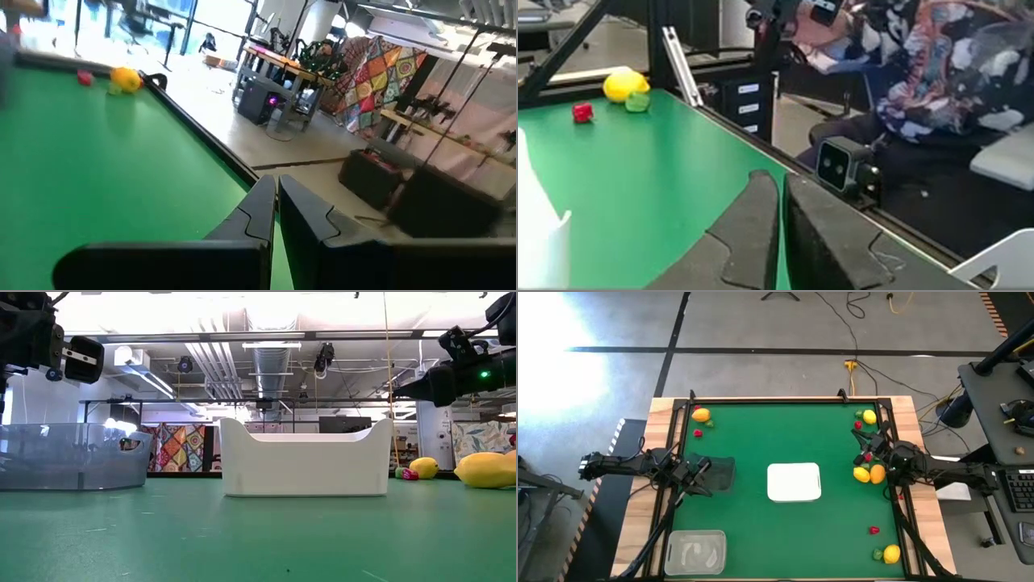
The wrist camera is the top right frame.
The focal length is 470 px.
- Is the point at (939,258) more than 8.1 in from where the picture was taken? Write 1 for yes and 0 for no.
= 1
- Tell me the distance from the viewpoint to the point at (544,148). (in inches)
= 22.2
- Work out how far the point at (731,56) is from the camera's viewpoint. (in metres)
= 0.966
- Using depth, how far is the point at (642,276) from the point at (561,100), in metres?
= 0.468
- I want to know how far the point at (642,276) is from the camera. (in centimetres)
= 36.2
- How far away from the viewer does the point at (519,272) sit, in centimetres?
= 26.2
